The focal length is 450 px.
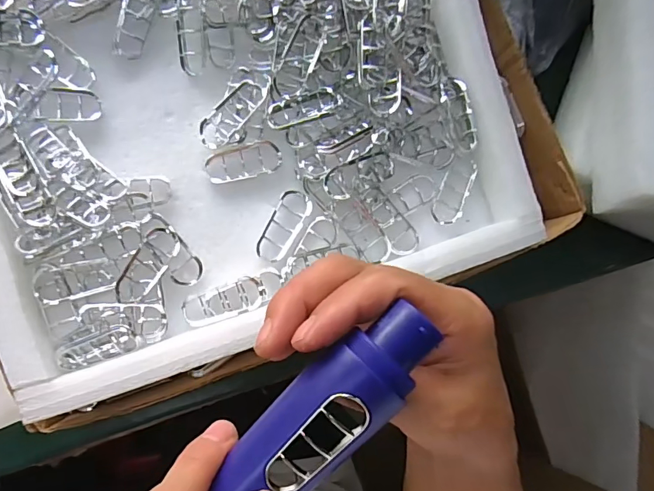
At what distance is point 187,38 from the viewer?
29.9 centimetres

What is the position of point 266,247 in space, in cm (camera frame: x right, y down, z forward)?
(-4.2, 0.2, 29.8)

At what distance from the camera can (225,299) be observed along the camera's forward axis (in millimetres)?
283

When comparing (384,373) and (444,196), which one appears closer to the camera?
(384,373)

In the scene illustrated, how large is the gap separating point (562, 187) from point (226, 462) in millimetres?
312

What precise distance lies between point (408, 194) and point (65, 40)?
0.800 feet

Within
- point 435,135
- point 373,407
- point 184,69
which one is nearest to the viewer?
point 373,407

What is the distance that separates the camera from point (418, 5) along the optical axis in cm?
33.0

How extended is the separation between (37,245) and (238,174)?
0.133 metres

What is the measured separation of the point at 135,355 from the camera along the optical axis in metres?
0.251

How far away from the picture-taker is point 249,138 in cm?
30.7

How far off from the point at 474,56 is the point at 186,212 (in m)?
0.216

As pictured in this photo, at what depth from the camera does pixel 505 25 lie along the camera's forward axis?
37.6 centimetres

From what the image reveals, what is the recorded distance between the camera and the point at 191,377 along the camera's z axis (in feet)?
0.950

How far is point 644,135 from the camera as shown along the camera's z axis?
0.323 meters

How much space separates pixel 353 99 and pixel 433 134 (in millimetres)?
62

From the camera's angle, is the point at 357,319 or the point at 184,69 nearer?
the point at 357,319

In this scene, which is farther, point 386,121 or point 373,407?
point 386,121

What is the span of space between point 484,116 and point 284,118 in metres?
0.135

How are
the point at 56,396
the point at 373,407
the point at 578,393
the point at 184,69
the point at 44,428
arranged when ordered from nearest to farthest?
the point at 373,407 < the point at 56,396 < the point at 44,428 < the point at 184,69 < the point at 578,393

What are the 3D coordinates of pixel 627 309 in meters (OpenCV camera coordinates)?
(0.454, 0.104, 0.760)

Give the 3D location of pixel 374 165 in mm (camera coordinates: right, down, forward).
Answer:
(30, -53, 323)

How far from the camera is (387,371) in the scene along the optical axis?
17.4 cm
